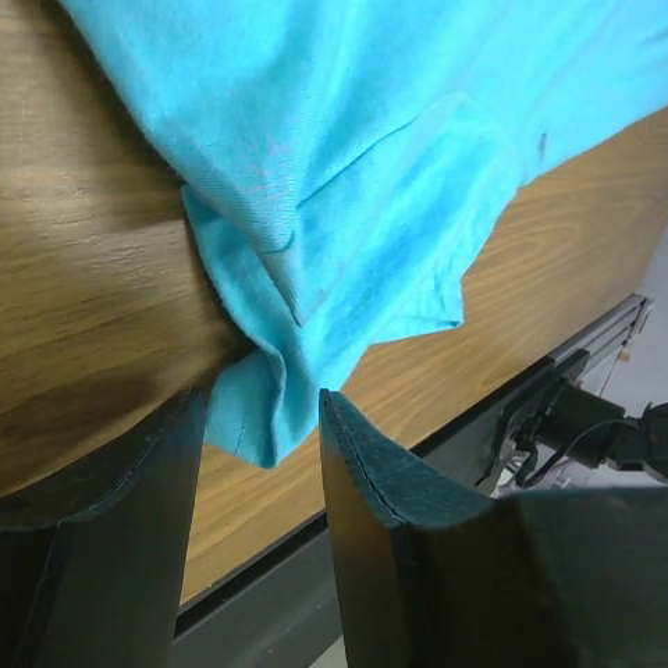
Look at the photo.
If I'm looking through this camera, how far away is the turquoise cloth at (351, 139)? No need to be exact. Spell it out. Twelve centimetres
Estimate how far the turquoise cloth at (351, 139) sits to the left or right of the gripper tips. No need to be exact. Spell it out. Right: two centimetres
